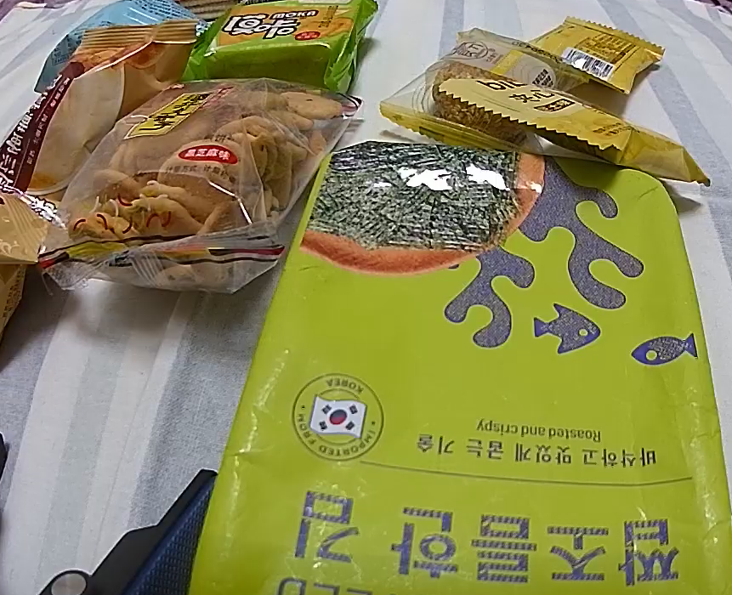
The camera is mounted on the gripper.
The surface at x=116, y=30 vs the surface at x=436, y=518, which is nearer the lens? surface at x=436, y=518
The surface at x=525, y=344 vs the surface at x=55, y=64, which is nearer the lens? surface at x=525, y=344
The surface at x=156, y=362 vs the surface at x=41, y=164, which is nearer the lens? surface at x=156, y=362
